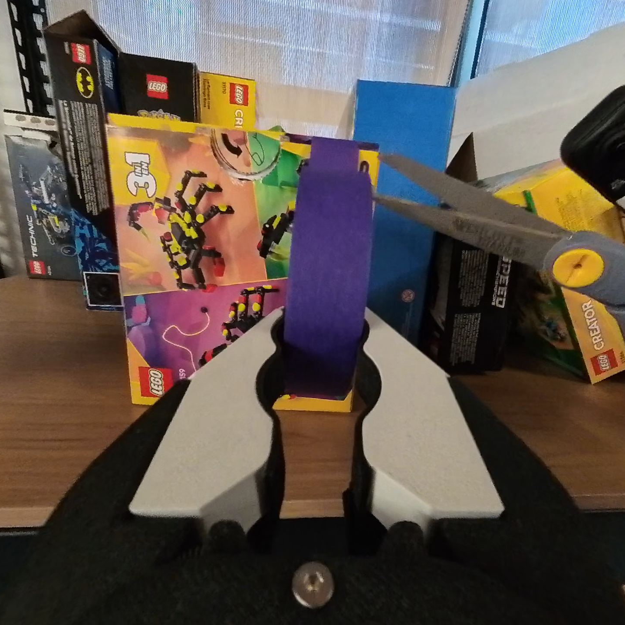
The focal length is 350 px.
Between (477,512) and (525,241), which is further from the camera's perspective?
(525,241)

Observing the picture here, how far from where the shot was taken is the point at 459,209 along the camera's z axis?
0.541 ft

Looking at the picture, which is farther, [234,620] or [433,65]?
[433,65]

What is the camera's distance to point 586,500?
164 mm

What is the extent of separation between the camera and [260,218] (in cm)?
19.5

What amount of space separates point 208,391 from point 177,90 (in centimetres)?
40.7

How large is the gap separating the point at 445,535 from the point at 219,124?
1.494ft

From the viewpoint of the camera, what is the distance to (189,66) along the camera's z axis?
38.7 cm

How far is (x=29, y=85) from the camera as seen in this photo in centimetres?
60.3

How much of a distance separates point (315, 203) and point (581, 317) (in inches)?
11.58

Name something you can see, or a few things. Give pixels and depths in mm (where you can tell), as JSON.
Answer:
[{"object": "blue box", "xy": [403, 194]}, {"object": "wooden shelf", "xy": [20, 419], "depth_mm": 197}, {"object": "scissor blades", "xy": [462, 203], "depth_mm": 161}]

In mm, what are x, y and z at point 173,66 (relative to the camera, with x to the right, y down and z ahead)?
(-140, -248, 385)

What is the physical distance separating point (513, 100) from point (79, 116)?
0.55 m

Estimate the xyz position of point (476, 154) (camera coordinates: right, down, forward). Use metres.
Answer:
(0.262, -0.246, 0.566)

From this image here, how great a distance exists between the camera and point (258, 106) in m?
0.68

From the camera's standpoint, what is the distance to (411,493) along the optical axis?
63mm

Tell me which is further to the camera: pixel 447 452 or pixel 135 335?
pixel 135 335

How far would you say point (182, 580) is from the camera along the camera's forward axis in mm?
48
